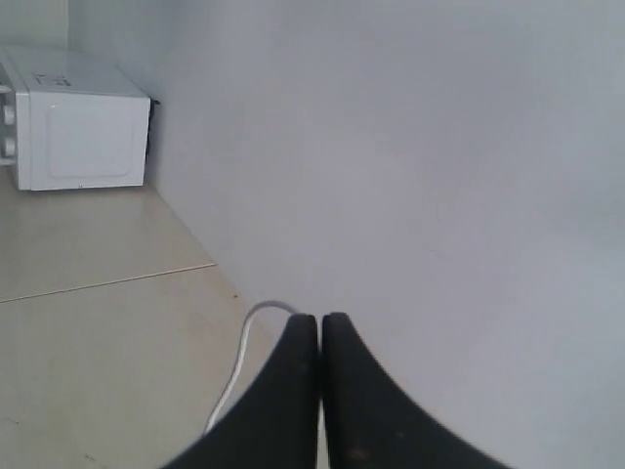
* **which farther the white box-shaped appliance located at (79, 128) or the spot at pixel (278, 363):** the white box-shaped appliance located at (79, 128)
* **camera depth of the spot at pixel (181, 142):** 119.7 centimetres
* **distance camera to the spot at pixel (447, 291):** 60.7 centimetres
